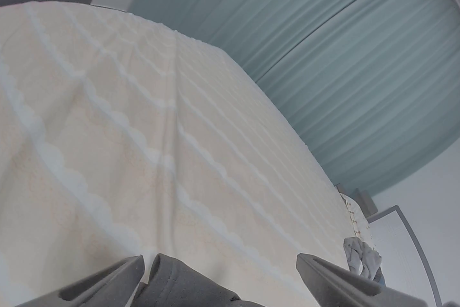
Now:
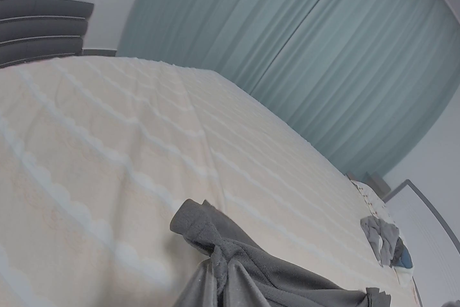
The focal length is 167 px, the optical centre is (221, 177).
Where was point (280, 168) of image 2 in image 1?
[270, 169]
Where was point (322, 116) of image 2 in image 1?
[325, 121]
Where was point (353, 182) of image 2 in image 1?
[342, 196]
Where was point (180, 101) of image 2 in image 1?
[162, 64]
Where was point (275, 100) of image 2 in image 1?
[280, 95]
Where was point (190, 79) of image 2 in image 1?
[189, 48]
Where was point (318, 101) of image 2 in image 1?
[324, 106]
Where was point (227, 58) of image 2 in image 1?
[239, 40]
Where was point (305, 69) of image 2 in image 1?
[318, 70]
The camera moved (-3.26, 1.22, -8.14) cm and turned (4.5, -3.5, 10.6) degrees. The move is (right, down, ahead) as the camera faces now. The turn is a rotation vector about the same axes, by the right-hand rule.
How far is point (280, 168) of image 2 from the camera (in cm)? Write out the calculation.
Match in image 1: (270, 169)
Lens distortion: small
Corrected for the turn = (270, 169) rotated by (-4.5, 3.5, -10.6) degrees = (280, 172)
Disparity in y = 172 - 168 = 4 px, too small to triangulate
Estimated depth ≈ 43.5 cm
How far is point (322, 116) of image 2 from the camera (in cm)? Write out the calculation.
Match in image 1: (325, 121)
Lens distortion: too large to triangulate
Estimated depth ≈ 132.1 cm
